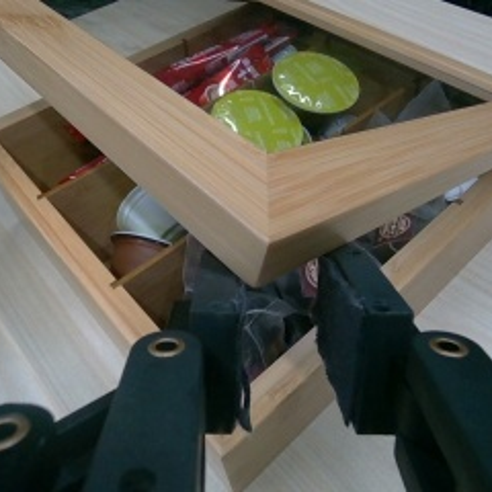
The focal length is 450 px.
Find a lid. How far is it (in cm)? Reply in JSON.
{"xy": [316, 80], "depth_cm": 26.4}
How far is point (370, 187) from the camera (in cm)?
9.7
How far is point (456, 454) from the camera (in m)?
0.052
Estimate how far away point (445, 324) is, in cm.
24.5
